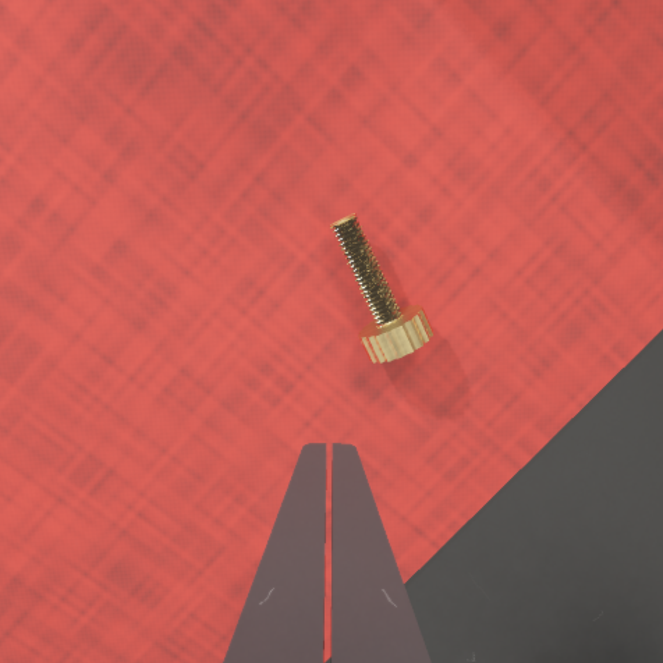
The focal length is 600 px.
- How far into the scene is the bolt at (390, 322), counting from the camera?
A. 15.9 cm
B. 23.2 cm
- A. 15.9 cm
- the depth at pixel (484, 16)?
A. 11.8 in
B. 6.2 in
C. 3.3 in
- B. 6.2 in
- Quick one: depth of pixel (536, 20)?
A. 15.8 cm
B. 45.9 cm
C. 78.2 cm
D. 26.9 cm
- A. 15.8 cm
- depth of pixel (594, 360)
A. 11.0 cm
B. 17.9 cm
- B. 17.9 cm
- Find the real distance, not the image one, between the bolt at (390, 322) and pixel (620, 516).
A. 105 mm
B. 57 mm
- A. 105 mm
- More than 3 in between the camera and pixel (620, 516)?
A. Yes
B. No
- A. Yes
